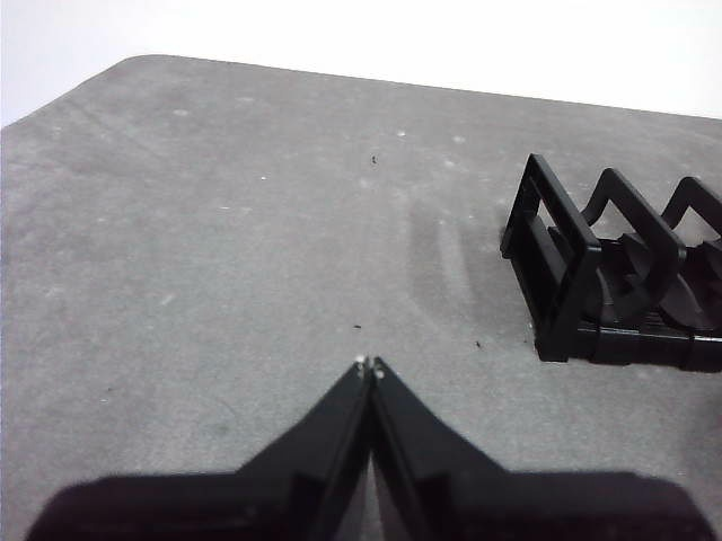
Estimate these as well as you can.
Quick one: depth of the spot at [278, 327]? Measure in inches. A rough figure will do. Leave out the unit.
12
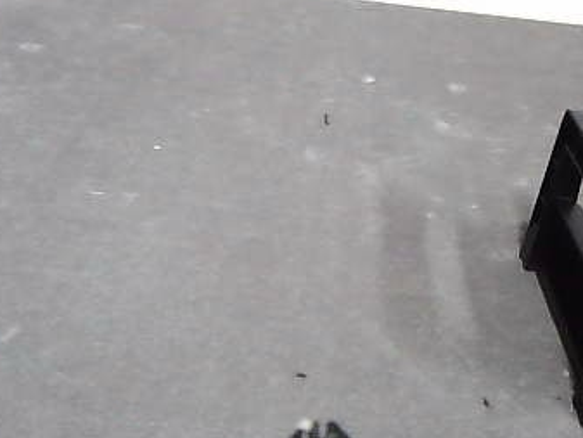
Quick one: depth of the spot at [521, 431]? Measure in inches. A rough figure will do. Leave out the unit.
11
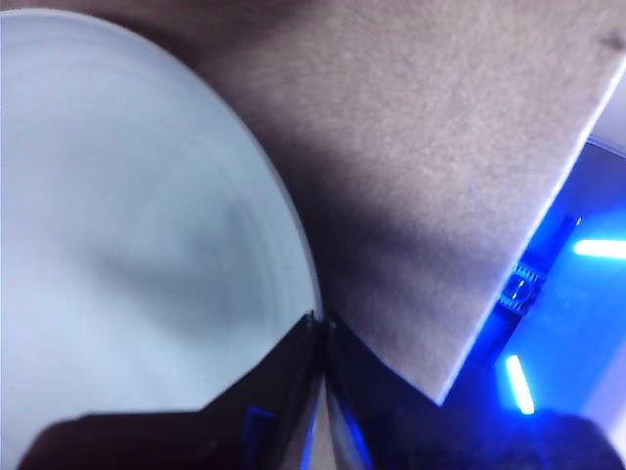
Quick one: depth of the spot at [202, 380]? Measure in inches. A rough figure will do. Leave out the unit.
6
